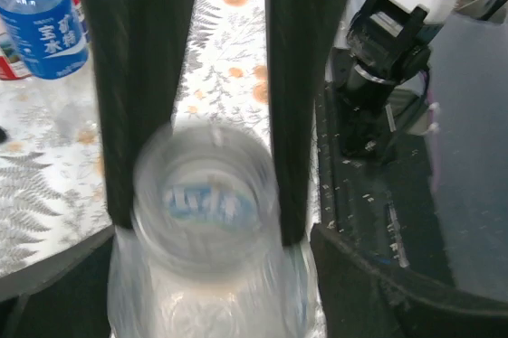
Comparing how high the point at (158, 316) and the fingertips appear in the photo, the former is lower.
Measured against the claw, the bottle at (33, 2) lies left.
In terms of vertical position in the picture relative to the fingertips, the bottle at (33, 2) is further up.
